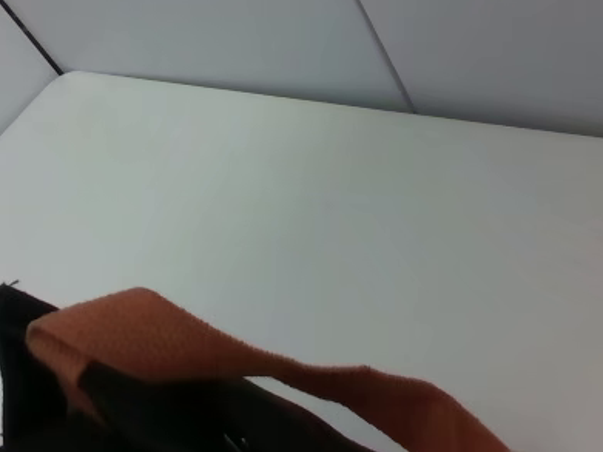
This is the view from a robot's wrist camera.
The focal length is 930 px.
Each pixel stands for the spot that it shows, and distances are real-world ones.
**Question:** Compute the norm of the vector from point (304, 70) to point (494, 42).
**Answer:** About 6.6 inches

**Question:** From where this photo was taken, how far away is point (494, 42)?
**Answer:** About 18.5 inches

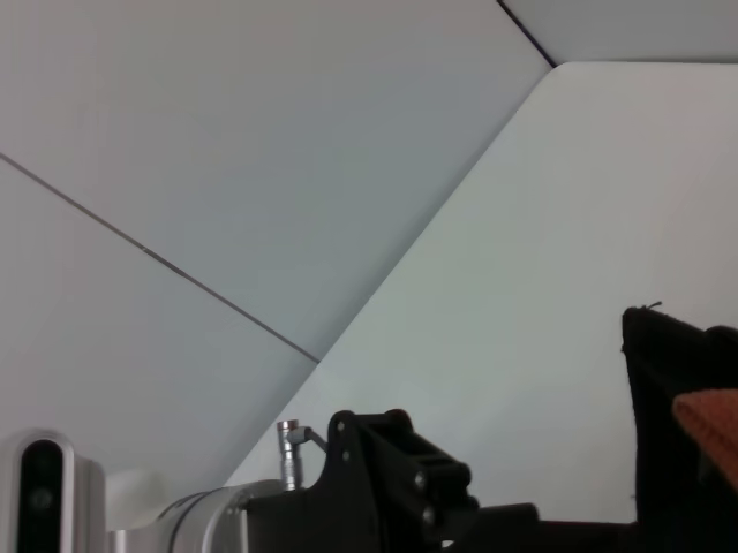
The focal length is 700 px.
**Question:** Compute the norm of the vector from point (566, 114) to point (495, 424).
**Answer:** About 12.6 inches

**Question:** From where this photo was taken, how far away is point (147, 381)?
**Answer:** About 26.6 inches

